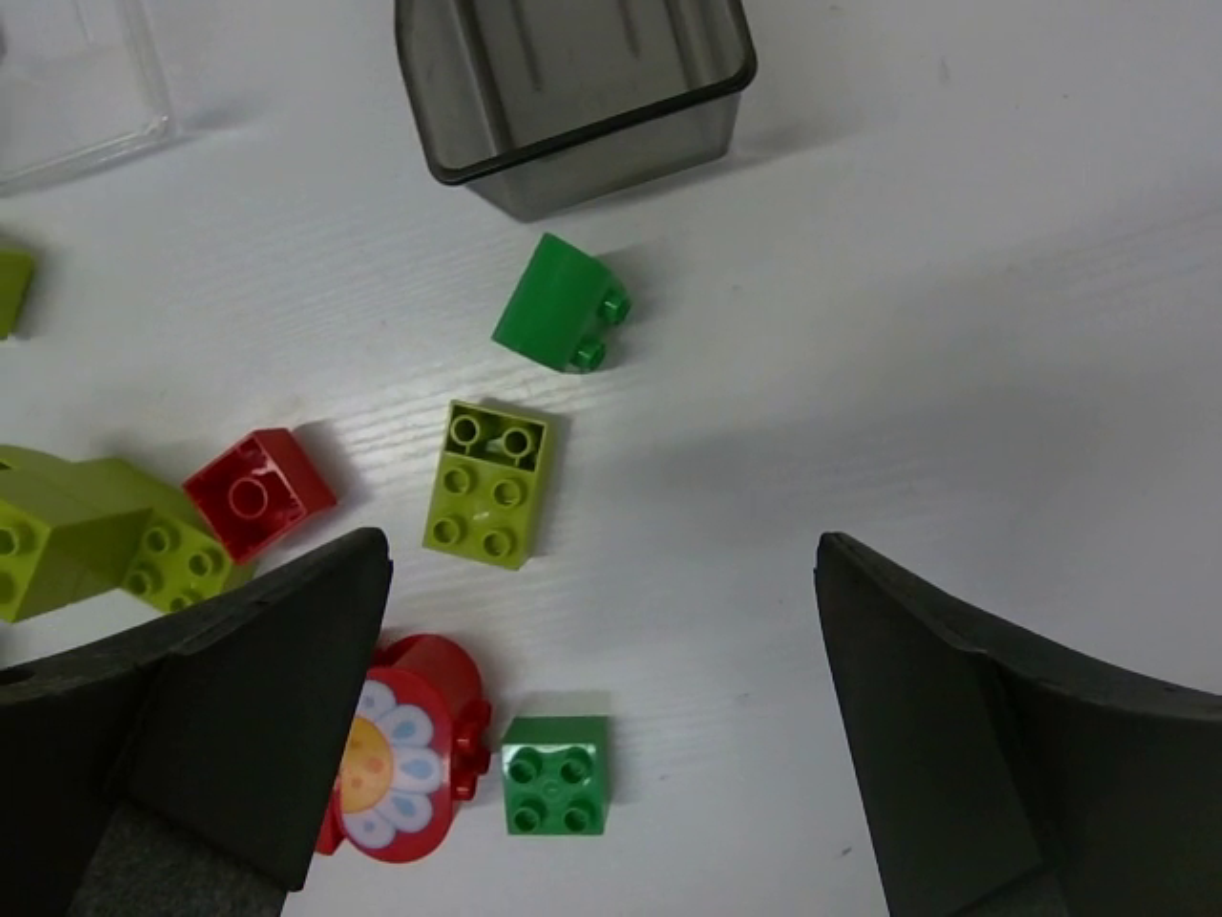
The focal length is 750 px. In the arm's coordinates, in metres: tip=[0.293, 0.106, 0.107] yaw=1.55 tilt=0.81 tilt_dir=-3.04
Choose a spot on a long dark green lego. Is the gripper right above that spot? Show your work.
Long dark green lego: pixel (562, 310)
Where the gripper would land: (649, 491)
Error right in the picture ≈ -0.018 m
Error up in the picture ≈ 0.053 m
Picture right, in the arm's axes = (cos(yaw), sin(yaw)) = (cos(1.55), sin(1.55)) = (0.021, 1.000)
Picture up, in the arm's axes = (-sin(yaw), cos(yaw)) = (-1.000, 0.021)
Move = error right × picture right + error up × picture up = -0.018 × (0.021, 1.000) + 0.053 × (-1.000, 0.021) = (-0.053, -0.017) m
New position = tip + move = (0.293, 0.106) + (-0.053, -0.017) = (0.240, 0.089) m
Distance to move = √((-0.053)² + (-0.017)²) = 0.056 m
Lined up (within 0.02 m)? 0.056 ≥ 0.02, so no
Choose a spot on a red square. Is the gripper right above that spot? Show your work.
Red square: pixel (264, 486)
Where the gripper would land: (649, 491)
Error right in the picture ≈ -0.118 m
Error up in the picture ≈ 0.003 m
Picture right, in the arm's axes = (cos(yaw), sin(yaw)) = (cos(1.55), sin(1.55)) = (0.021, 1.000)
Picture up, in the arm's axes = (-sin(yaw), cos(yaw)) = (-1.000, 0.021)
Move = error right × picture right + error up × picture up = -0.118 × (0.021, 1.000) + 0.003 × (-1.000, 0.021) = (-0.005, -0.118) m
New position = tip + move = (0.293, 0.106) + (-0.005, -0.118) = (0.288, -0.012) m
Distance to move = √((-0.005)² + (-0.118)²) = 0.118 m
Lined up (within 0.02 m)? 0.118 ≥ 0.02, so no
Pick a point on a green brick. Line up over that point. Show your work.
Green brick: pixel (554, 755)
Where the gripper would land: (649, 491)
Error right in the picture ≈ -0.027 m
Error up in the picture ≈ -0.082 m
Picture right, in the arm's axes = (cos(yaw), sin(yaw)) = (cos(1.55), sin(1.55)) = (0.021, 1.000)
Picture up, in the arm's axes = (-sin(yaw), cos(yaw)) = (-1.000, 0.021)
Move = error right × picture right + error up × picture up = -0.027 × (0.021, 1.000) + (-0.082) × (-1.000, 0.021) = (0.081, -0.029) m
New position = tip + move = (0.293, 0.106) + (0.081, -0.029) = (0.374, 0.077) m
Distance to move = √(0.081² + (-0.029)²) = 0.086 m
Lined up to begin with (within 0.02 m)? 0.086 ≥ 0.02, so no
